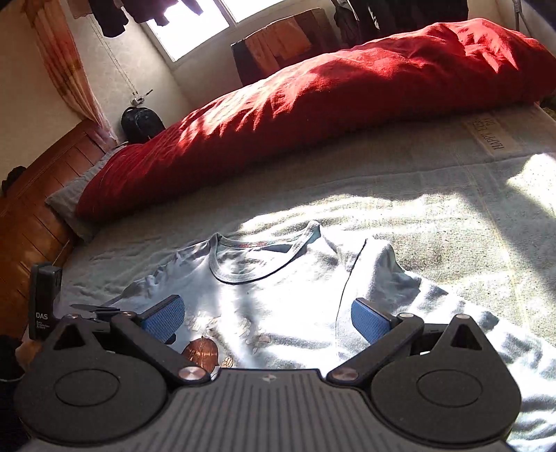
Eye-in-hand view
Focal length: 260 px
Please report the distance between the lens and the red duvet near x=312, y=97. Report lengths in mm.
~450 mm
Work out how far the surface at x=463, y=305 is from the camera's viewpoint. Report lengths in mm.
~179 mm
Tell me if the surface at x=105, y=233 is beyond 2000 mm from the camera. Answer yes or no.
No
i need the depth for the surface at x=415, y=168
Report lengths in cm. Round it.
~33 cm
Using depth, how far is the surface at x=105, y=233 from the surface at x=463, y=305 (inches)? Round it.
~45 in
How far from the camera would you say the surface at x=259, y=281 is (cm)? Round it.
~33 cm
